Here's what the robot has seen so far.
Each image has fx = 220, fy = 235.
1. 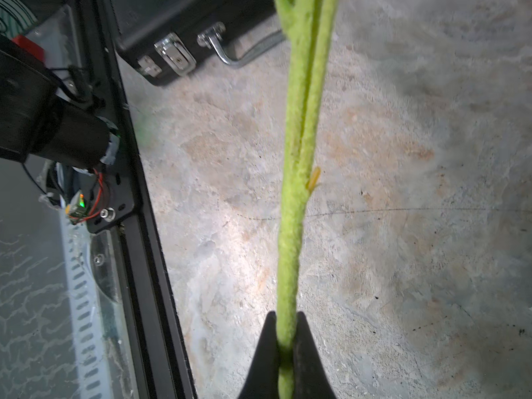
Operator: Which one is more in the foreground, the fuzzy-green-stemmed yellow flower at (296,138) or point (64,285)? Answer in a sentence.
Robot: Of the fuzzy-green-stemmed yellow flower at (296,138) and point (64,285), the shallower in depth is the fuzzy-green-stemmed yellow flower at (296,138).
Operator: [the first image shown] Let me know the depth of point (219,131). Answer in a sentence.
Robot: Point (219,131) lies at roughly 26.3 cm from the camera.
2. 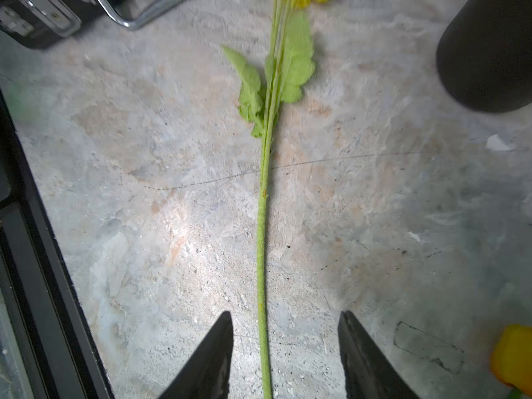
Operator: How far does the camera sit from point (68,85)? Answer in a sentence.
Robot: Point (68,85) is at a depth of 25.5 cm.
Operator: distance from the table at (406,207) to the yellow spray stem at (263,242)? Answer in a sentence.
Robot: The straight-line distance between the table at (406,207) and the yellow spray stem at (263,242) is 13.3 cm.
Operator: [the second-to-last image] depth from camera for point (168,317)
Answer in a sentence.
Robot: The picture puts point (168,317) at a depth of 23.5 cm.
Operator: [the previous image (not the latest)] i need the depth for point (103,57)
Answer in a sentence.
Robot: Relative to the camera, point (103,57) sits at a depth of 34.1 cm.
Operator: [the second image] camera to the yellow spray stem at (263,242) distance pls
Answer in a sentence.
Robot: The scene depth at the yellow spray stem at (263,242) is 19.7 cm.
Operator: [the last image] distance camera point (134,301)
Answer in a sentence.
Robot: In camera coordinates, point (134,301) has a depth of 20.9 cm.
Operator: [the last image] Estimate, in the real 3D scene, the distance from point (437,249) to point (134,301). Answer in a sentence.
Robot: Taking depth into account, point (437,249) and point (134,301) are 27.2 cm apart.
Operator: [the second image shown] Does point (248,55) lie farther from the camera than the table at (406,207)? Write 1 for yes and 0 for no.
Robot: 1
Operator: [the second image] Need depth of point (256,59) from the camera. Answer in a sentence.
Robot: Looking through the camera, point (256,59) is about 23.5 cm away.
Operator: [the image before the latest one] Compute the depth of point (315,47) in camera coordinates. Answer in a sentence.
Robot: From the lens, point (315,47) is about 6.3 cm away.
